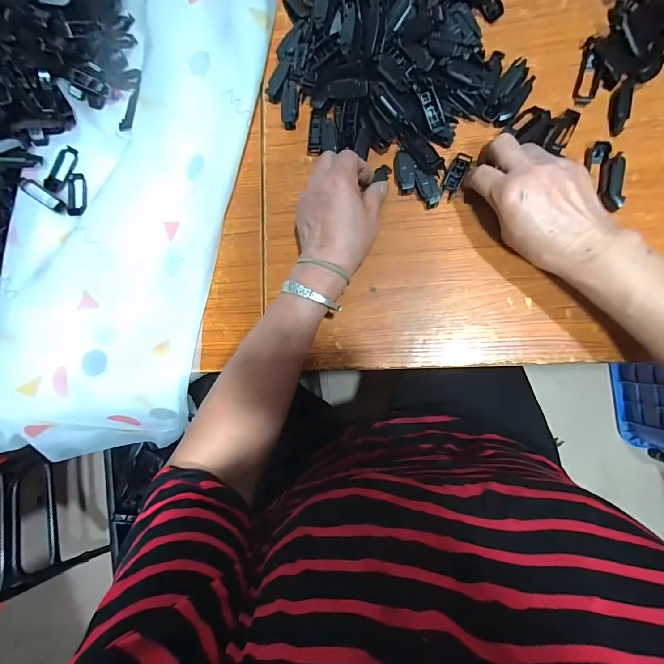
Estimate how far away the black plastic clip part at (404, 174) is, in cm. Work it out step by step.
Opposite edges: (403, 150), (404, 194)
Real size ≈ 4.8 cm
Size in the image = √((404 - 403)² + (194 - 150)²) = 44 px
Focal length ≈ 350 px
Depth = focal length × real size / size in the image = 350 × 4.8 / 44 = 38.2 cm
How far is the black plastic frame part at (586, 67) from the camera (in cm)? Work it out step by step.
Opposite edges: (596, 37), (581, 106)
Real size ≈ 7.3 cm
Size in the image = √((596 - 581)² + (106 - 37)²) = 71 px
Depth = focal length × real size / size in the image = 350 × 7.3 / 71 = 36.0 cm
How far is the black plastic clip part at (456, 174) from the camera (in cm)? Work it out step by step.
Opposite edges: (465, 154), (445, 191)
Real size ≈ 4.5 cm
Size in the image = √((465 - 445)² + (191 - 154)²) = 42 px
Depth = focal length × real size / size in the image = 350 × 4.5 / 42 = 37.5 cm
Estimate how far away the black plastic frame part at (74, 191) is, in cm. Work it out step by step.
Opposite edges: (77, 173), (76, 216)
Real size ≈ 5.2 cm
Size in the image = √((77 - 76)² + (216 - 173)²) = 43 px
Depth = focal length × real size / size in the image = 350 × 5.2 / 43 = 42.3 cm
